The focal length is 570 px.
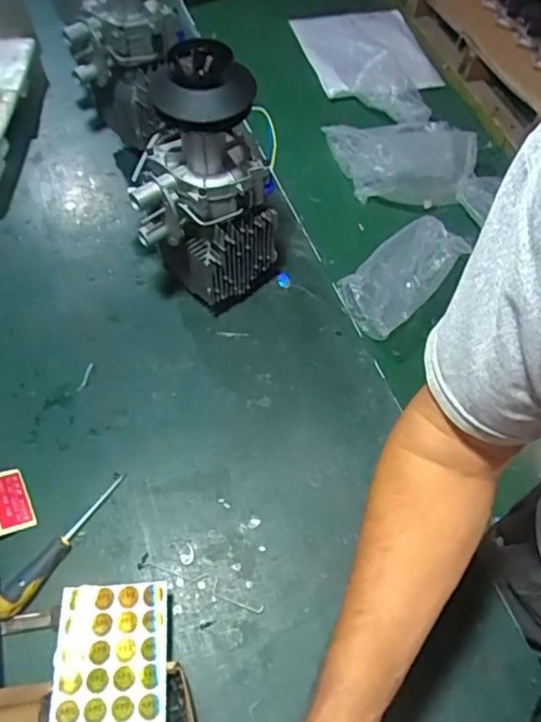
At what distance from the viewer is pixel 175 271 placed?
2.593ft

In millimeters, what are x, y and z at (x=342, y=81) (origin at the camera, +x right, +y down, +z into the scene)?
(267, -1028, 2094)

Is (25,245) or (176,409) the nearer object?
(176,409)

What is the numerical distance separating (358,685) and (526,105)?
2.380 metres

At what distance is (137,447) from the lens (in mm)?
706

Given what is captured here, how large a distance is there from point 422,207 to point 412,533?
1729 mm

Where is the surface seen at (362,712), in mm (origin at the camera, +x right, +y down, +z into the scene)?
(63, 241, 390)

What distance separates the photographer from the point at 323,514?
67.3cm

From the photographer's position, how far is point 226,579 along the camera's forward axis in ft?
2.088

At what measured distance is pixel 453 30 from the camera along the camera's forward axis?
7.279 ft

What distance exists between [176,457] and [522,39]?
2.142m

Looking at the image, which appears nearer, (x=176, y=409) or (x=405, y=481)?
(x=405, y=481)

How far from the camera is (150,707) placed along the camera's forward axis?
0.533m

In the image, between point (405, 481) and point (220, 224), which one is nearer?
point (405, 481)

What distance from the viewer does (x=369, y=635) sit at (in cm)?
39.4

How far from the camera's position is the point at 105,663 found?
55.3 centimetres

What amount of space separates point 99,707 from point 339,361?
1.572ft

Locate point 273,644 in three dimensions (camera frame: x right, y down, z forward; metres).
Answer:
(0.003, 0.298, 0.598)

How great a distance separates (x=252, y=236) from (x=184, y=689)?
1.695 ft

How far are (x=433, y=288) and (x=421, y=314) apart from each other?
9.1 centimetres

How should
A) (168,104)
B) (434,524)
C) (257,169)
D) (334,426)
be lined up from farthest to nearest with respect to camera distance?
(334,426)
(257,169)
(168,104)
(434,524)

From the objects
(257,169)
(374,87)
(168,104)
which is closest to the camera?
(168,104)

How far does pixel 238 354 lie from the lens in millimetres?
785
